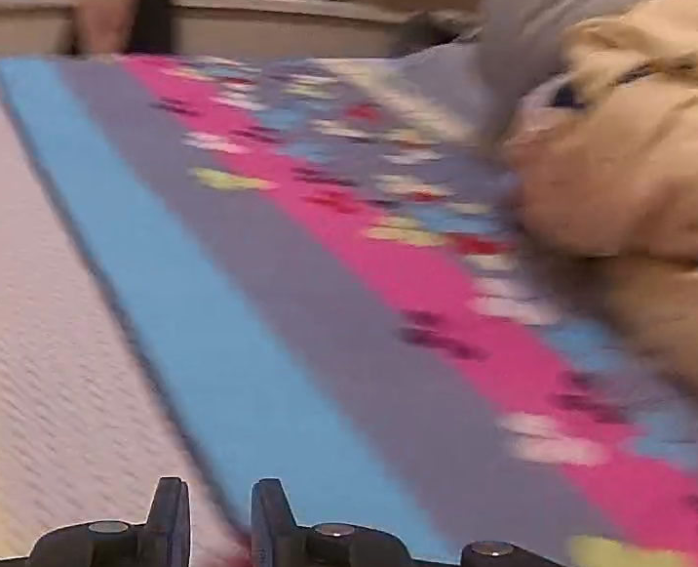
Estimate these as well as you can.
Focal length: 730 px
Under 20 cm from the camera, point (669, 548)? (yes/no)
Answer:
no
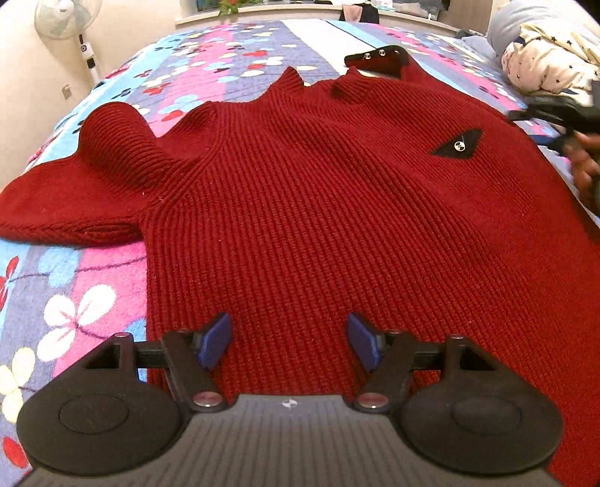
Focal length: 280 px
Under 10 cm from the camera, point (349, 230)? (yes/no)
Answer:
no
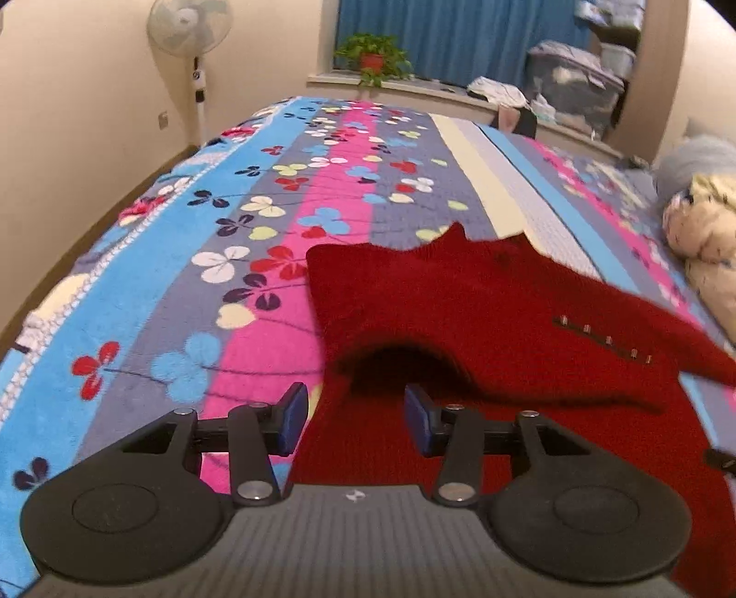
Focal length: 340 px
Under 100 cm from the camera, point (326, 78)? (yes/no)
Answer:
no
